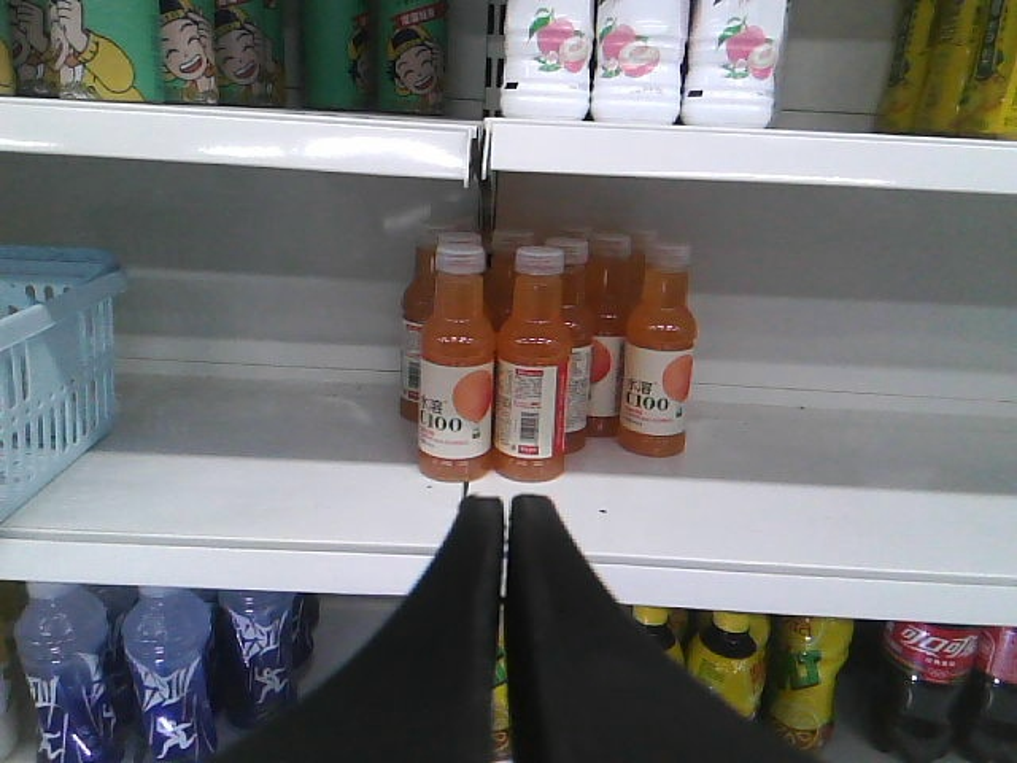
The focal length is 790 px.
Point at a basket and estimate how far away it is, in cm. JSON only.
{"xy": [58, 401], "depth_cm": 62.1}
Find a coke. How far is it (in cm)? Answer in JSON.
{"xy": [927, 655], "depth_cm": 73.8}
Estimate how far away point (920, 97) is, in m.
0.720
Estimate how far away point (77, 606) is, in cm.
66.9
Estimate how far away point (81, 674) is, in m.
0.676
